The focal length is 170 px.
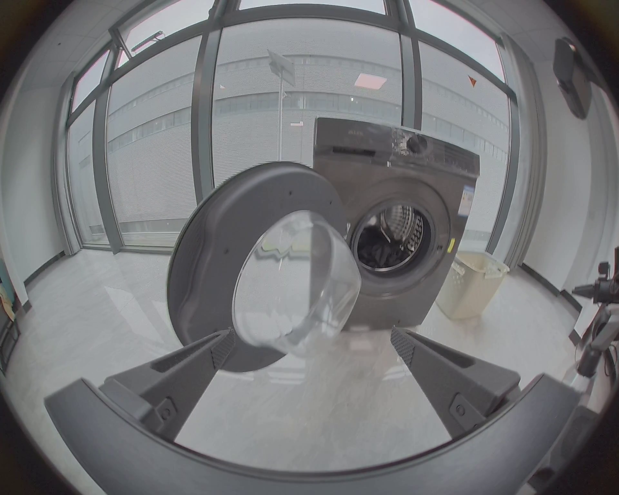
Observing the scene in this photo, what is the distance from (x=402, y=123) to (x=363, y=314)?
1.296m

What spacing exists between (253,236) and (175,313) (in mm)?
145

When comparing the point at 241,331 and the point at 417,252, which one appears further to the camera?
the point at 417,252

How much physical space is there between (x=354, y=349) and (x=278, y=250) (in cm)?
63.8

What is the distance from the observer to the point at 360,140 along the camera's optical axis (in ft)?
1.280

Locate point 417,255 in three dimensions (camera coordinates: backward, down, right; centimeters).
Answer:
(-60.4, 3.3, 43.6)

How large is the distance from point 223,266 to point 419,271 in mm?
666

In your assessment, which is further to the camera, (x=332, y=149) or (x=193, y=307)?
(x=332, y=149)

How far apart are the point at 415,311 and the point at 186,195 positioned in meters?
1.746

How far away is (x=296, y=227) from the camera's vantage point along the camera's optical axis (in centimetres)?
27.6

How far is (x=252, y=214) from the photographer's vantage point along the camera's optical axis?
206 millimetres

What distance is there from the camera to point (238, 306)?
22.8 cm

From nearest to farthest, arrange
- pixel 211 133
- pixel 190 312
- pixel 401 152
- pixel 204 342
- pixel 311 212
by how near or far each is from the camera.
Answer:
1. pixel 204 342
2. pixel 190 312
3. pixel 311 212
4. pixel 401 152
5. pixel 211 133

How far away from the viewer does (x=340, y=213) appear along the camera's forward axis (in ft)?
1.326

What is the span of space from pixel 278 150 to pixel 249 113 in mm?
347

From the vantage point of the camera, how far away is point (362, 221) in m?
0.501

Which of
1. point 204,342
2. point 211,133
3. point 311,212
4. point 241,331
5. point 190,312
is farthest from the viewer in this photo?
point 211,133

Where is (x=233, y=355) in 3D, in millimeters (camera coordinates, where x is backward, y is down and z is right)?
(-242, 186, -130)

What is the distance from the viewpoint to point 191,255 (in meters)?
0.174

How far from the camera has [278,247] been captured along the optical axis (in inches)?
10.14

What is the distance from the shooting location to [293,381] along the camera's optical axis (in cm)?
51.8

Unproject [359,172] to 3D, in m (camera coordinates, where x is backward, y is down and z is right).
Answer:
(-0.436, -0.208, 0.141)

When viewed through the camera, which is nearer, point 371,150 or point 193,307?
point 193,307
